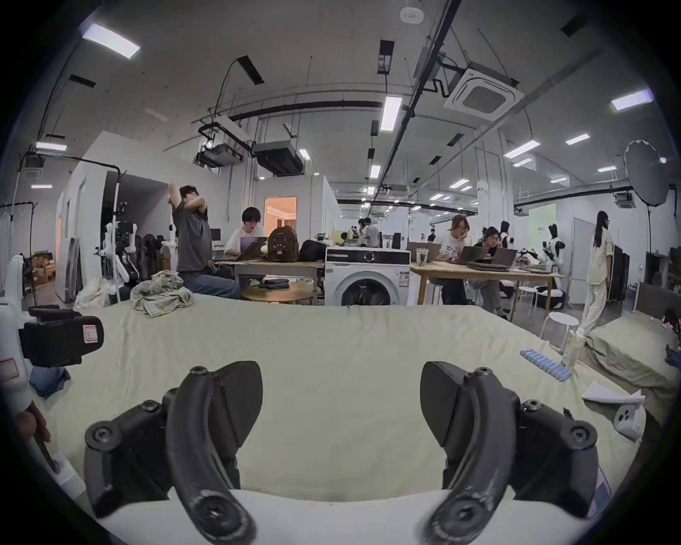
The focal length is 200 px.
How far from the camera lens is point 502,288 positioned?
3.103 metres

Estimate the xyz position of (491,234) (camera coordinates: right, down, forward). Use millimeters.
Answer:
(1723, -434, 1865)

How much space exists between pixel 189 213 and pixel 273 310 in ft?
4.092

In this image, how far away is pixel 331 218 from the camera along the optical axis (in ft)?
24.182

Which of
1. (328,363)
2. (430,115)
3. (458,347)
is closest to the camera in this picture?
(328,363)

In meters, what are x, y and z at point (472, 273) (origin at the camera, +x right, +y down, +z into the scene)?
(0.949, 0.003, 1.249)

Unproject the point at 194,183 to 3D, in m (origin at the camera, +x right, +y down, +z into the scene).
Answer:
(-3.959, -2.412, 4.212)

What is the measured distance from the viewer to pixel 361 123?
18.326ft

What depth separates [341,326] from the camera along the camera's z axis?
0.726 meters

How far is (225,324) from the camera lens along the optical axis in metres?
0.667

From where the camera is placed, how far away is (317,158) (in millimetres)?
7165

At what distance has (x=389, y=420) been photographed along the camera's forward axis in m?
0.289

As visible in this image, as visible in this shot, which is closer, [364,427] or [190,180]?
[364,427]

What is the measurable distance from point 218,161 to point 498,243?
681.4 cm

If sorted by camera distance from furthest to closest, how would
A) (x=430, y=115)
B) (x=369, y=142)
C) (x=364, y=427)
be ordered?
1. (x=369, y=142)
2. (x=430, y=115)
3. (x=364, y=427)

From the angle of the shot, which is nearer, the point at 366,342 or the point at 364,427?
the point at 364,427

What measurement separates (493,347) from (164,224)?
5.738 metres

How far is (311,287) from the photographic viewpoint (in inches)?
77.00

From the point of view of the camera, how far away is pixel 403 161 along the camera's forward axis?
751.9 centimetres

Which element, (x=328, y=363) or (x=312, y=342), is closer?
(x=328, y=363)

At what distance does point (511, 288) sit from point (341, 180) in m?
7.310

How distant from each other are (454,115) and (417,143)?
2214 millimetres

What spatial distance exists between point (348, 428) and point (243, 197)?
6.522 meters
